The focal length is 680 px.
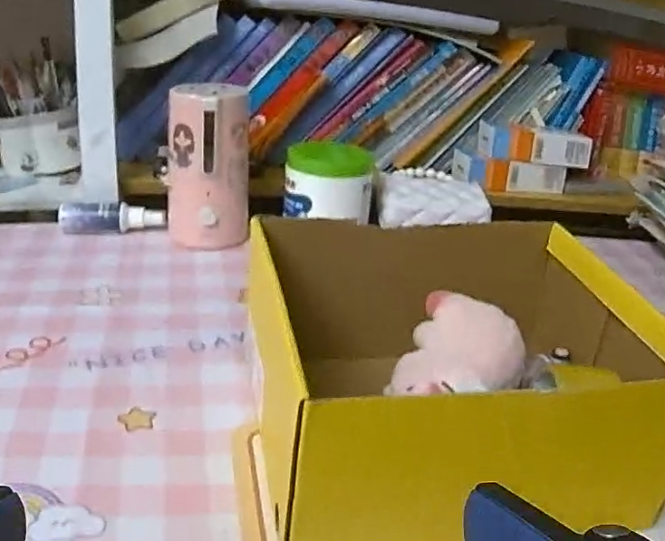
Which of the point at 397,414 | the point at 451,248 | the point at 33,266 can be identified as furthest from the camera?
the point at 33,266

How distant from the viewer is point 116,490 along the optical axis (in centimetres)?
37.3

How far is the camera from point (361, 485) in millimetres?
306

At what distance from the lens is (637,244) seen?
85.9 cm

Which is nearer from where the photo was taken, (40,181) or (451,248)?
(451,248)

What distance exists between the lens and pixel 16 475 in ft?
1.218

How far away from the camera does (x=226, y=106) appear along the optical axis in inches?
25.50

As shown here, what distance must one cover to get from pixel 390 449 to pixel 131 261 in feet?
1.444

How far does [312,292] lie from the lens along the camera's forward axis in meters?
0.499

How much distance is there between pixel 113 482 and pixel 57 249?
1.223ft

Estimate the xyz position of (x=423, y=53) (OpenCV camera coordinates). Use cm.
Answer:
(11.9, -27.5, 82.5)

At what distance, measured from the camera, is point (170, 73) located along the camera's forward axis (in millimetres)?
786

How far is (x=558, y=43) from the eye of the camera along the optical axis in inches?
36.11

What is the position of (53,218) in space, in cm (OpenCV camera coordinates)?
(-35.0, -7.0, 80.7)

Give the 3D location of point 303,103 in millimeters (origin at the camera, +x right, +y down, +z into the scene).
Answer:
(-32, -206, 822)

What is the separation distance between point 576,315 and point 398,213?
29.8cm

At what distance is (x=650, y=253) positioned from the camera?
830 mm

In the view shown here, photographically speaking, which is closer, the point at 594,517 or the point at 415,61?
the point at 594,517

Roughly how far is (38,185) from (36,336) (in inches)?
15.97

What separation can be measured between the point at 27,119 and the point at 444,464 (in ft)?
2.543

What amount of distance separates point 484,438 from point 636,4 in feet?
2.294

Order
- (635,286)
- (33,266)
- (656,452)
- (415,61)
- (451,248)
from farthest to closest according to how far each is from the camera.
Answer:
(415,61) → (635,286) → (33,266) → (451,248) → (656,452)
